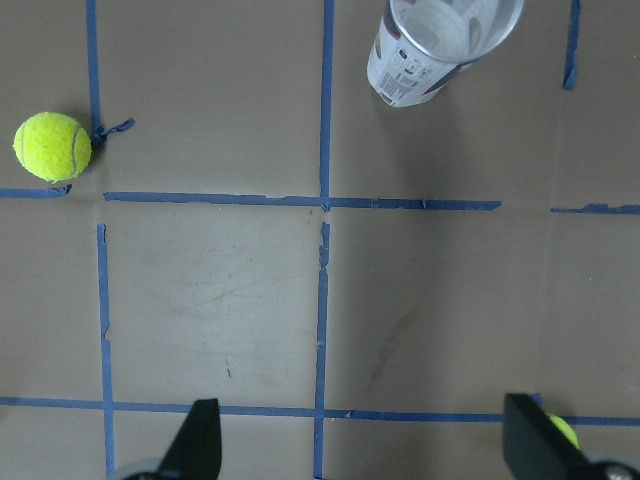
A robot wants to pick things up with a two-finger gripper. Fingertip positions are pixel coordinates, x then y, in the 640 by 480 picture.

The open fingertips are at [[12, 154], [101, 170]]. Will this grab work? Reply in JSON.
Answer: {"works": true}

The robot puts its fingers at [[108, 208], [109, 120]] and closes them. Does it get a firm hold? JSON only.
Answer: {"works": false, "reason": "misses"}

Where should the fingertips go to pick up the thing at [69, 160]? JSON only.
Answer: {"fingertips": [[58, 102], [58, 191]]}

